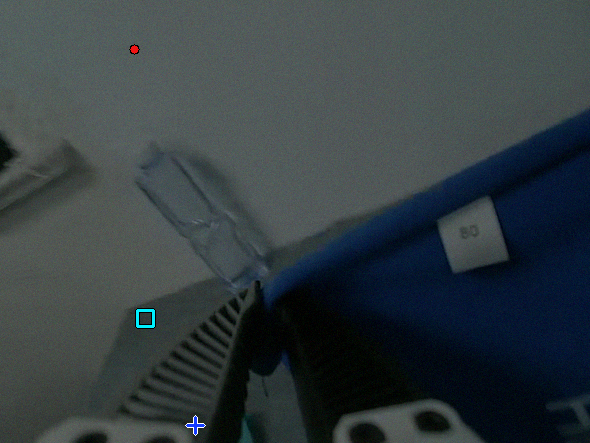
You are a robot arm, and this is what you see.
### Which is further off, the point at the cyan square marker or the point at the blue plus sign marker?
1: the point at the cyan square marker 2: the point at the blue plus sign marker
1

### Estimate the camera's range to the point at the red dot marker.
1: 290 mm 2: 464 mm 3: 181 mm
2

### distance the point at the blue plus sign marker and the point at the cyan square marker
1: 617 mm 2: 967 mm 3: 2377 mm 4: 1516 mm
1

